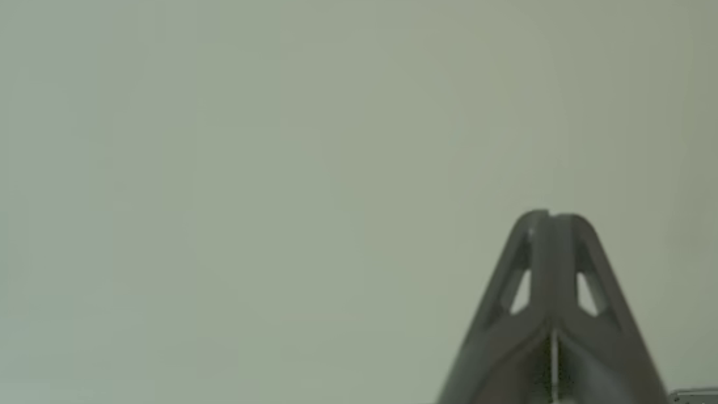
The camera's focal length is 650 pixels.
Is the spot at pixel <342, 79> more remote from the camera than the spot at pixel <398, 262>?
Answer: No.
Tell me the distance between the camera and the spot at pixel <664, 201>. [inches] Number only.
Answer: 26.4
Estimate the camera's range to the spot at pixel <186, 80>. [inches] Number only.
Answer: 26.2
